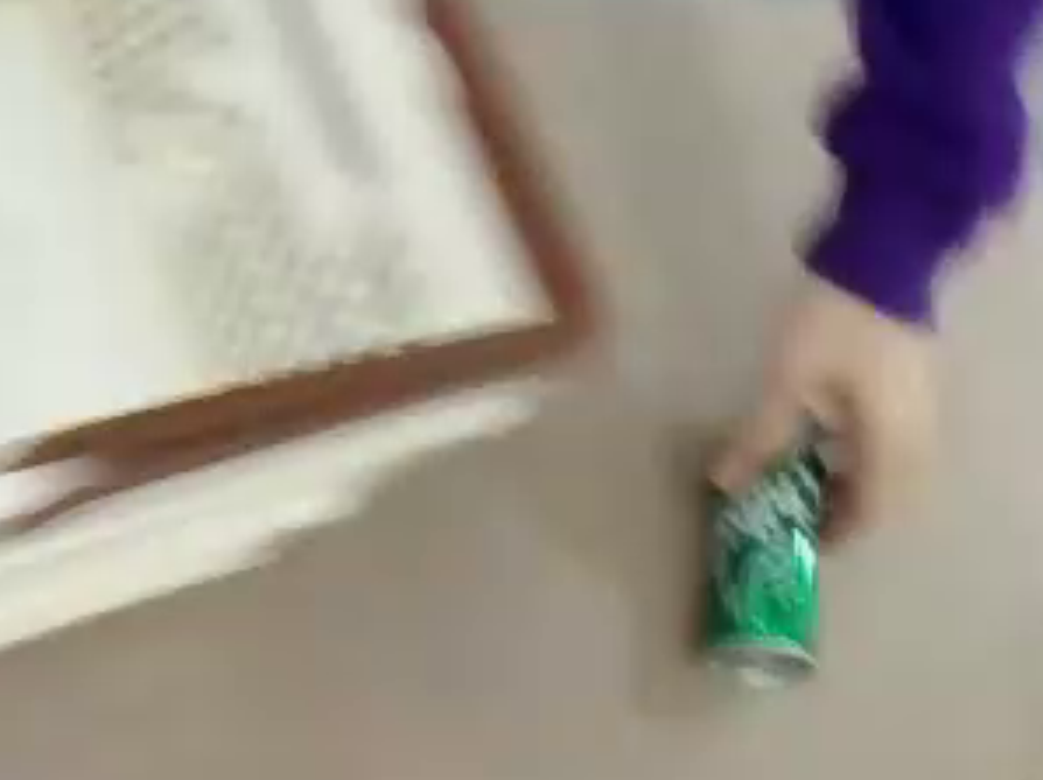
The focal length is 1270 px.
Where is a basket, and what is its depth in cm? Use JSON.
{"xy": [5, 148], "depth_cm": 41.8}
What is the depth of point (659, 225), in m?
0.645
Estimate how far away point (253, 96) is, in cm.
35.5
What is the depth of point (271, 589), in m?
0.452
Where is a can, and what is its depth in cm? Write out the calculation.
Pixel: (768, 568)
Edge pixels: (756, 680), (769, 471)
Size in the image = sqrt((769 - 756)**2 + (680 - 471)**2) = 209 px
Actual size ~ 9.3 cm
Depth = focal length * actual size / size in the image = 1270 * 9.3 / 209 = 56.5 cm
